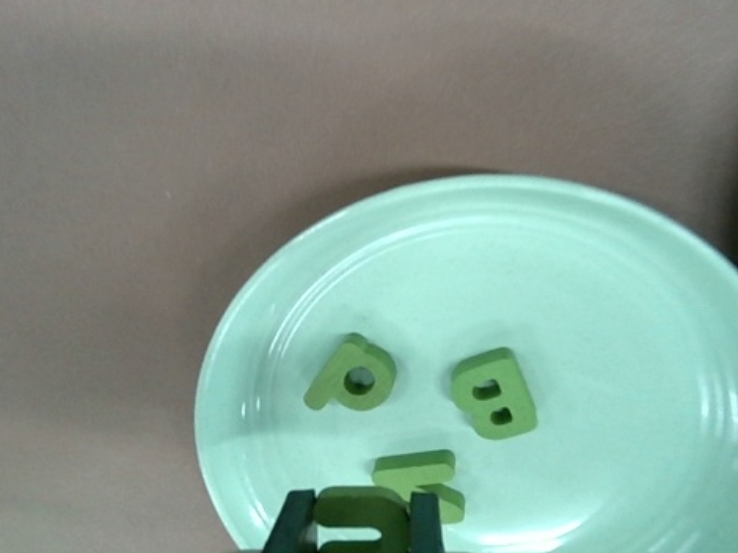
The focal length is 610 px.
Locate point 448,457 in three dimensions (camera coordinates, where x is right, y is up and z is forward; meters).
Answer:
(0.030, -0.068, 0.223)

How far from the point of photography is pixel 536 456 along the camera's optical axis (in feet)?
0.72

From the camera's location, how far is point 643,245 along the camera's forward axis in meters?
0.18

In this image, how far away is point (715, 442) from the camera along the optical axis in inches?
7.81

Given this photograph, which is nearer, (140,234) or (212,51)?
(212,51)

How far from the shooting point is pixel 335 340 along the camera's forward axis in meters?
0.21

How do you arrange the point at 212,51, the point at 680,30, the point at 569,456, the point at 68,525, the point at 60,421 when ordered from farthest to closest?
1. the point at 68,525
2. the point at 60,421
3. the point at 569,456
4. the point at 212,51
5. the point at 680,30

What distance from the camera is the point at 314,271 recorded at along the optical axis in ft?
0.66

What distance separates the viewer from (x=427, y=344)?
21.0 centimetres

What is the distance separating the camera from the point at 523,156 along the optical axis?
0.19 meters

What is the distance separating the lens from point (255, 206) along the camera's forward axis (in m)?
0.21

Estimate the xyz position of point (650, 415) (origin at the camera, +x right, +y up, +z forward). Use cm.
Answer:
(9.9, -4.9, 20.5)

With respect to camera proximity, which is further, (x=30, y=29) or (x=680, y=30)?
(x=30, y=29)

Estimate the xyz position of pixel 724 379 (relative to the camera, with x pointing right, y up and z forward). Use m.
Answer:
(0.115, -0.033, 0.188)

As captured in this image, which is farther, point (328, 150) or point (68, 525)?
point (68, 525)

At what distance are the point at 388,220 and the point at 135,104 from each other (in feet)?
0.29

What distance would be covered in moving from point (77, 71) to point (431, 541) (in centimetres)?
17.7

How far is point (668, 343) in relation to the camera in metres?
0.19

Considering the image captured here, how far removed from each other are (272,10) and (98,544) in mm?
241

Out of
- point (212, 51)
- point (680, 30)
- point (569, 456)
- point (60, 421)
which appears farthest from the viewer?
point (60, 421)

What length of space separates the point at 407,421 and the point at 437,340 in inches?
1.42

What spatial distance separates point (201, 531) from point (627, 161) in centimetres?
22.7

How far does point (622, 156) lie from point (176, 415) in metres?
0.19
